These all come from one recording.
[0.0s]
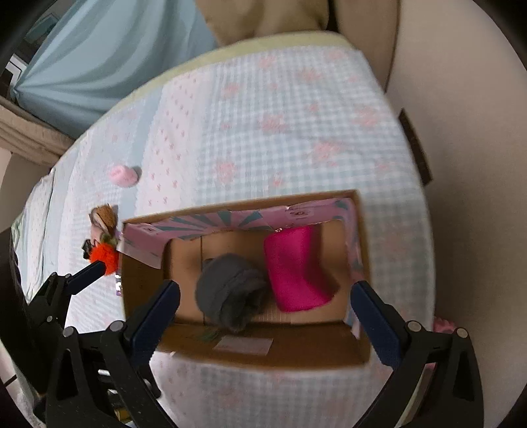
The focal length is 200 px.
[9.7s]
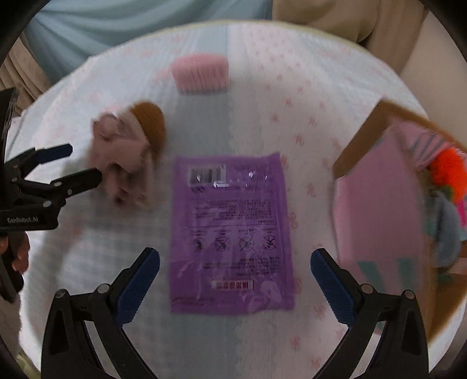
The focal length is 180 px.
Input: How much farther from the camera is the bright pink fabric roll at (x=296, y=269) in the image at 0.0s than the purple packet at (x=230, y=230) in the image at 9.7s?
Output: 0.076 m
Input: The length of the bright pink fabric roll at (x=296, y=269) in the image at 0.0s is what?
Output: 0.100 m
